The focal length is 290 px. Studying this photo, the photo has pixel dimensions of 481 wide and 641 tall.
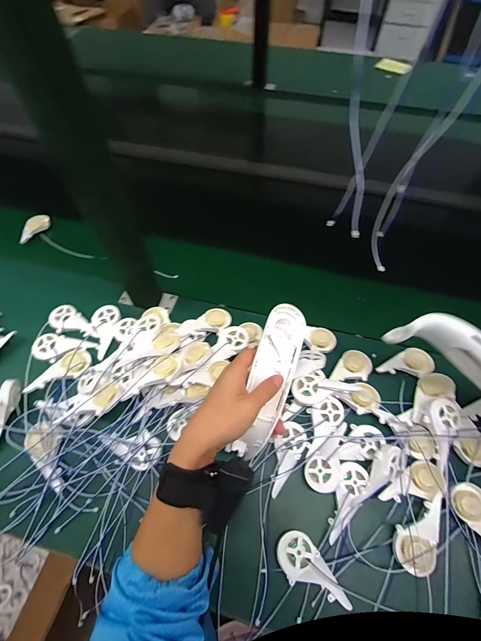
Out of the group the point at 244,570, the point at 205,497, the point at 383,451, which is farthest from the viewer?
the point at 383,451

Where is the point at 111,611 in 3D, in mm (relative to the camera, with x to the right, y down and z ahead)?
(-117, 264, 267)

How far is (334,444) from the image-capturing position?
15.67 inches

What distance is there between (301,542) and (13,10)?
554mm

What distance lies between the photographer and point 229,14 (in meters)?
2.02

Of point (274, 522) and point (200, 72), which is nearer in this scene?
point (274, 522)

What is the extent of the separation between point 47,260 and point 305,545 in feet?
2.17

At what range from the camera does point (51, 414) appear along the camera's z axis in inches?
16.12

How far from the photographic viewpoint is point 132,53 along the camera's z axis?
1.35m

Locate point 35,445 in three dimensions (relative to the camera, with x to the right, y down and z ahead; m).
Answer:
(-0.268, 0.164, 0.385)

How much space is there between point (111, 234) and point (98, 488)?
325 mm

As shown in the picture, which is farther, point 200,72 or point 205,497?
point 200,72

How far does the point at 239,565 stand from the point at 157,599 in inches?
4.54

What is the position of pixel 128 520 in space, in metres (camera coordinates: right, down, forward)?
(-0.139, 0.249, 0.366)

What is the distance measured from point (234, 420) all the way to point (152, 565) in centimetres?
15.5

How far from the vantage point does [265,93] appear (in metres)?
1.00

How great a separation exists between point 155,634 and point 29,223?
0.72 metres

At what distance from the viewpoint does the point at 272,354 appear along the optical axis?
1.206 ft

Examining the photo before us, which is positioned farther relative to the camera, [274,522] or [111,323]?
[111,323]

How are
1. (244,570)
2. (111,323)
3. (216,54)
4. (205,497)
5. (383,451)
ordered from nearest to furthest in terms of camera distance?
1. (205,497)
2. (244,570)
3. (383,451)
4. (111,323)
5. (216,54)

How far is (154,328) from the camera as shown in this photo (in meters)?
0.47

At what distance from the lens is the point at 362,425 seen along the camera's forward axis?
41.5 cm

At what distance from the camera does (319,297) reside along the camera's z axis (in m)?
0.60
